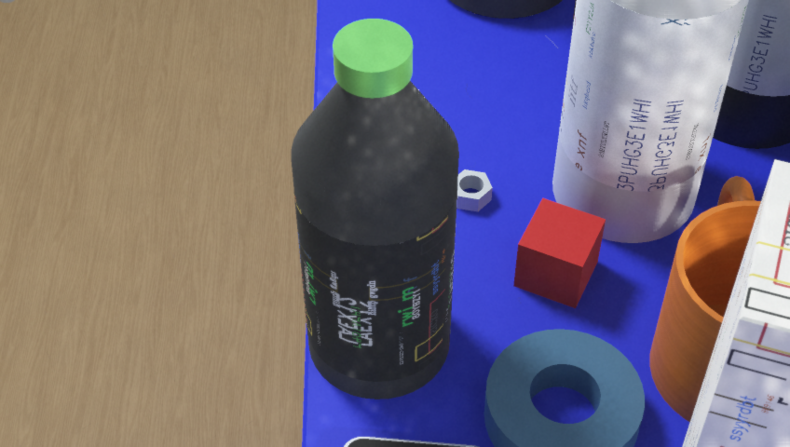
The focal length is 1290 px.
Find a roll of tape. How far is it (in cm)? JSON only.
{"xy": [569, 370], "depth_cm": 59.7}
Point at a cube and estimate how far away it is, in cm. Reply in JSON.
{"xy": [558, 252], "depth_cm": 61.9}
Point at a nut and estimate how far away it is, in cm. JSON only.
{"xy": [477, 183], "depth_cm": 68.6}
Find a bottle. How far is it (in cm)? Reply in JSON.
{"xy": [376, 219], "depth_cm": 50.6}
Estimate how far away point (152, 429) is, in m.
1.42
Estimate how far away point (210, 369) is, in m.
1.48
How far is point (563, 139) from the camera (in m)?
0.65
